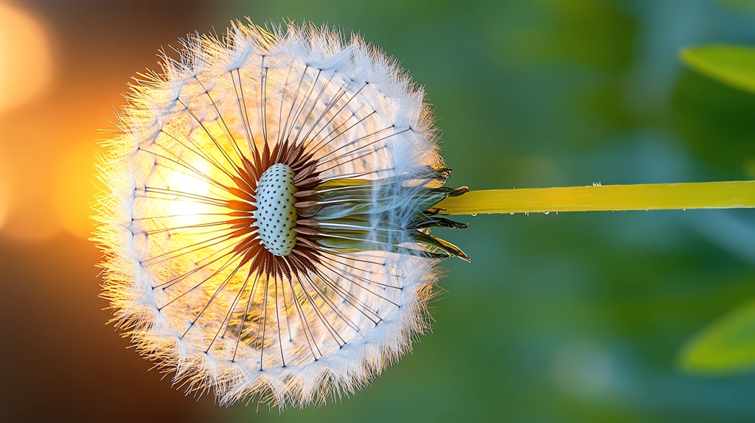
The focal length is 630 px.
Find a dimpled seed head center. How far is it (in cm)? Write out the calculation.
Position in the image: (276, 209)
Edges: (276, 163), (277, 255)
Size in the image = √((277 − 276)² + (255 − 163)²) = 92 px
Physical size ≈ 1.1 cm
Distance from the camera = focal length × physical size / size in the image = 630 × 1.1 / 92 = 7.5 cm
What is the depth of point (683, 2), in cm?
10.5
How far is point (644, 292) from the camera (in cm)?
11.1
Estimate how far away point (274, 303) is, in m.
0.09
